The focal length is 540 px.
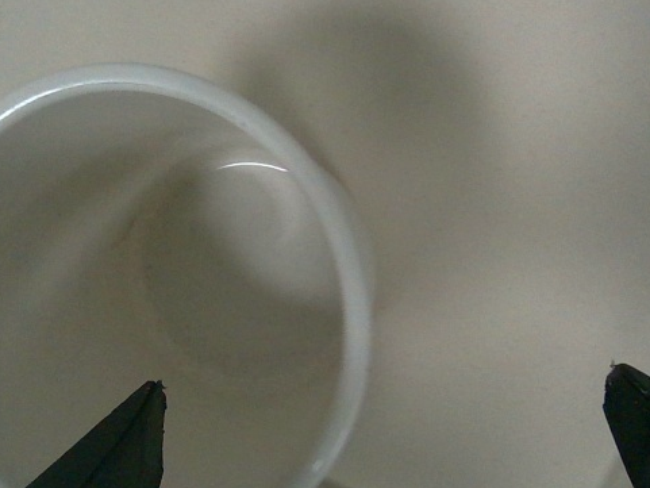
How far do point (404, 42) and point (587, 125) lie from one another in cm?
6.3

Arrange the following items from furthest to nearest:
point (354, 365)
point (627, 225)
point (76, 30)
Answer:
point (76, 30) → point (627, 225) → point (354, 365)

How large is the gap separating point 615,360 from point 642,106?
0.261ft

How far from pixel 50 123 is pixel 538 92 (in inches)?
5.45

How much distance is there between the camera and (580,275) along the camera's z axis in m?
0.171

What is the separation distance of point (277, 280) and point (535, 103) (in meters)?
0.100

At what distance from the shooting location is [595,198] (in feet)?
0.555

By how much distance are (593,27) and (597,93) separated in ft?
0.066

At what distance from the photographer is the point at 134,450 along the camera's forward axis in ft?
0.275

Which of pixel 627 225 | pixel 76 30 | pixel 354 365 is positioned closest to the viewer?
pixel 354 365

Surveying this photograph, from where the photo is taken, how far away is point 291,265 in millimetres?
182

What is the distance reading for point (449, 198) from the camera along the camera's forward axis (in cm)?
17.5

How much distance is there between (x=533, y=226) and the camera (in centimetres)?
17.2

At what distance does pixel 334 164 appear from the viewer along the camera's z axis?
0.180 metres

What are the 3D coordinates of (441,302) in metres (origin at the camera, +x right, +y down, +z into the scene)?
(0.038, 0.019, 0.177)

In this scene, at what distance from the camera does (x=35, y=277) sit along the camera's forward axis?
0.138 m

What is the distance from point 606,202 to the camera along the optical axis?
169 millimetres

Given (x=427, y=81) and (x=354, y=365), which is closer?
(x=354, y=365)

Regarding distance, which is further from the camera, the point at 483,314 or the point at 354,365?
the point at 483,314

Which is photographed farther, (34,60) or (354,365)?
(34,60)

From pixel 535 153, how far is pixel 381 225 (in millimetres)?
53

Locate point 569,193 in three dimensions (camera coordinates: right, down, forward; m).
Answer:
(0.077, -0.016, 0.170)

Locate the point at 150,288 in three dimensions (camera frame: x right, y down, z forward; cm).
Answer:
(-6.2, 1.6, 18.9)
